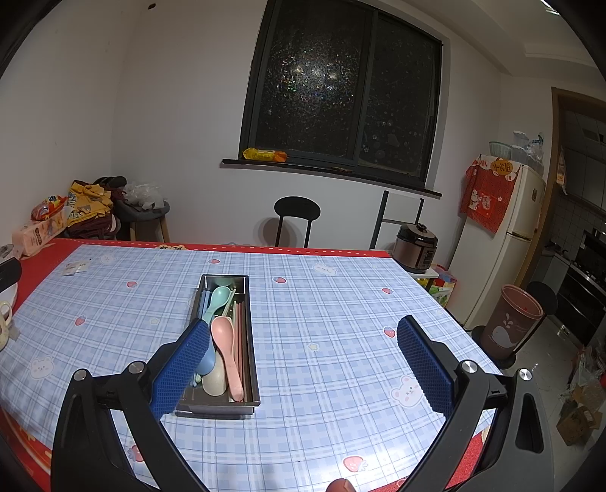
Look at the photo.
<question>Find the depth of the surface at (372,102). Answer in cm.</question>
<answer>approx. 131 cm</answer>
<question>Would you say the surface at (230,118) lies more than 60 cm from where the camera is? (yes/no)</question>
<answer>yes</answer>
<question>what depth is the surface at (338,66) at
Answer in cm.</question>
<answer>approx. 116 cm</answer>
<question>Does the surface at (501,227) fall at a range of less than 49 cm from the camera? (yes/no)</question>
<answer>no</answer>
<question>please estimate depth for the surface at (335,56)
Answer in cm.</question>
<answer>approx. 112 cm</answer>
